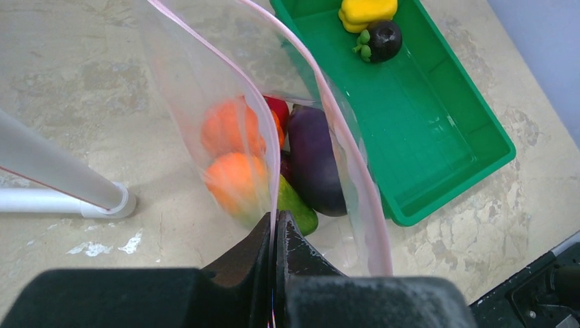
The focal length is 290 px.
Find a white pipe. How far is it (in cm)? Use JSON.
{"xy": [33, 158], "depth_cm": 15.4}
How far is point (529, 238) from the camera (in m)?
0.476
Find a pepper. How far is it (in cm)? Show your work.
Position in the image: (355, 23)
Edge pixels: (338, 16), (392, 16)
Size in the image = 392 - 338 = 54 px
Real size ≈ 8.6 cm
Distance from the camera = focal length * real size / size in the image = 290 * 8.6 / 54 = 46.2 cm
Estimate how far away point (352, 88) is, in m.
0.465
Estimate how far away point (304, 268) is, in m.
0.078
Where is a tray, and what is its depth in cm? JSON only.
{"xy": [438, 143], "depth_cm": 47.7}
